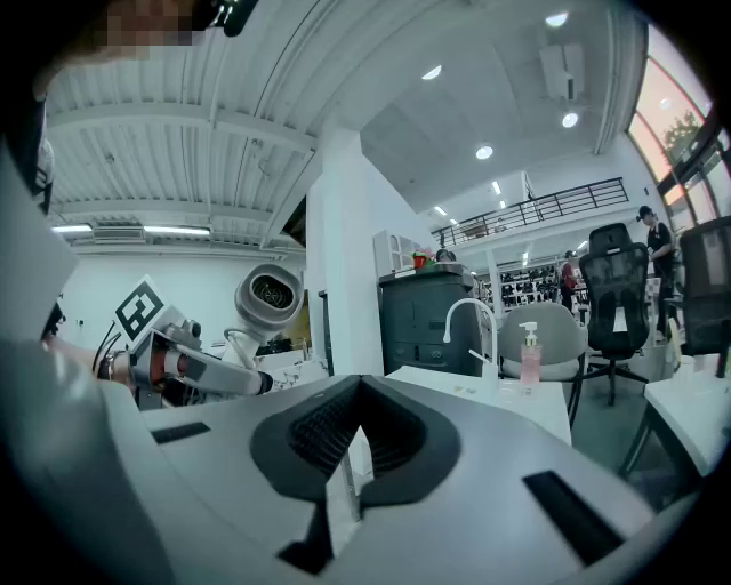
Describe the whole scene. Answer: The dark-edged gripper fills the bottom of a wide fisheye view, with a robot arm and a black-and-white square marker to the left. To the right are a large dark bin, a white table with a curved white spout and a pump bottle, and several chairs. Behind them, people stand in a high-ceilinged white room with a railed upper level and large windows.
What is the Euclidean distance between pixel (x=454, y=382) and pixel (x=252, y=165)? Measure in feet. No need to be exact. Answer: around 9 feet
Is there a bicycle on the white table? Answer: No, there is no bicycle on the white table.
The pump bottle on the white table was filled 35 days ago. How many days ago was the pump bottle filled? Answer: The pump bottle was filled 35 days ago.
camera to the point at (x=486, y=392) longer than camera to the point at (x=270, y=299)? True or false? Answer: true
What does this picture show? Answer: A fisheye view from a gripper camera shows a bright, white workspace with a robot arm, a table with a pump bottle, office chairs and people in the background.
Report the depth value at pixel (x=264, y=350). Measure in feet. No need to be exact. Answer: around 5 feet
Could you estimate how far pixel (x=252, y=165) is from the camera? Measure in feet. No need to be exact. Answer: around 5 feet
